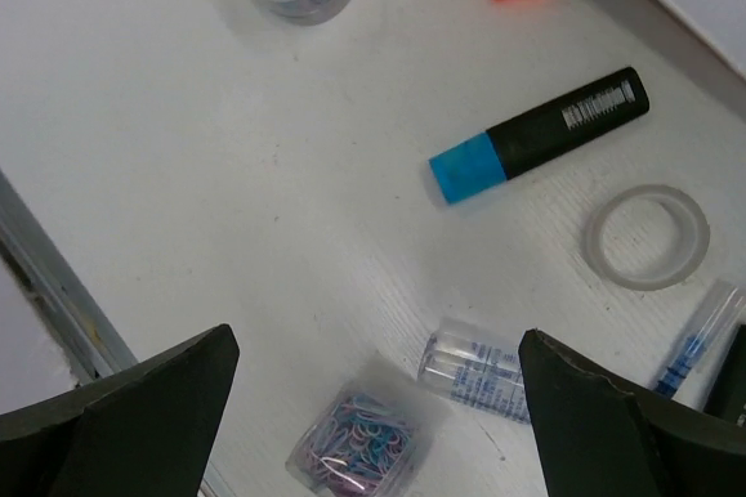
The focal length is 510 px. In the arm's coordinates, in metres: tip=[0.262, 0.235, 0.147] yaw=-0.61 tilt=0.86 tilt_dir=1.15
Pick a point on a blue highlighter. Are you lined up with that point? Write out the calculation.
Blue highlighter: pixel (540, 134)
Where the gripper would land if lowered vertically: (437, 303)
Error right in the image ≈ 0.051 m
Error up in the image ≈ 0.084 m
Image right, in the arm's axes = (cos(yaw), sin(yaw)) = (cos(-0.61), sin(-0.61)) = (0.820, -0.573)
Image up, in the arm's axes = (-sin(yaw), cos(yaw)) = (0.573, 0.820)
Move = error right * image right + error up * image up = 0.051 * (0.820, -0.573) + 0.084 * (0.573, 0.820) = (0.090, 0.040) m
New position = tip + move = (0.262, 0.235) + (0.090, 0.040) = (0.352, 0.275) m
Length of the move = sqrt(0.090^2 + 0.040^2) = 0.098 m
Lined up (within 0.02 m)? 0.098 >= 0.02, so no
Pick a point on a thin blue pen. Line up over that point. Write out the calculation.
Thin blue pen: pixel (697, 337)
Where the gripper would land if lowered vertically: (437, 303)
Error right in the image ≈ 0.128 m
Error up in the image ≈ -0.013 m
Image right, in the arm's axes = (cos(yaw), sin(yaw)) = (cos(-0.61), sin(-0.61)) = (0.820, -0.573)
Image up, in the arm's axes = (-sin(yaw), cos(yaw)) = (0.573, 0.820)
Move = error right * image right + error up * image up = 0.128 * (0.820, -0.573) + (-0.013) * (0.573, 0.820) = (0.098, -0.084) m
New position = tip + move = (0.262, 0.235) + (0.098, -0.084) = (0.360, 0.151) m
Length of the move = sqrt(0.098^2 + (-0.084)^2) = 0.129 m
Already lined up (within 0.02 m)? 0.129 >= 0.02, so no
